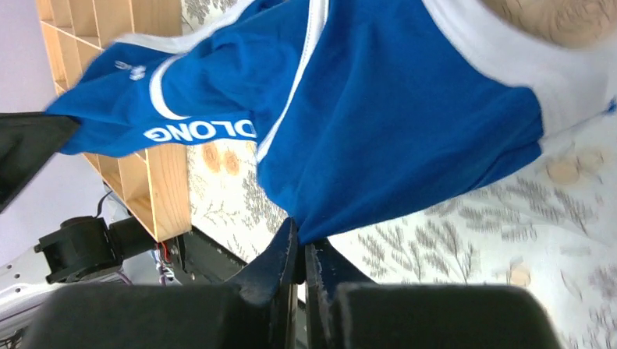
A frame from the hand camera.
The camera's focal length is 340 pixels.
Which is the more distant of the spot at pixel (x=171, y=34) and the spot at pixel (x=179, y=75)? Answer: spot at pixel (x=171, y=34)
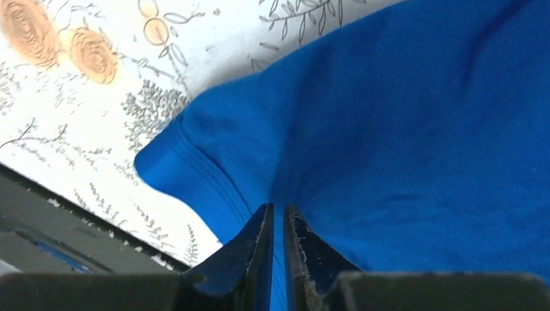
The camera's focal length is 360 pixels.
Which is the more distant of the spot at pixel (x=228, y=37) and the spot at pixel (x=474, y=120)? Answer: spot at pixel (x=228, y=37)
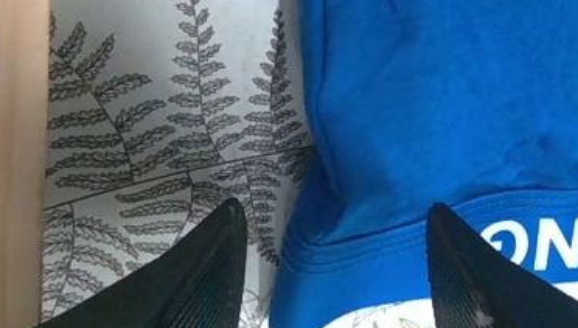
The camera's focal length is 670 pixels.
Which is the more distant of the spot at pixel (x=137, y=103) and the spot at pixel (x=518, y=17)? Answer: spot at pixel (x=518, y=17)
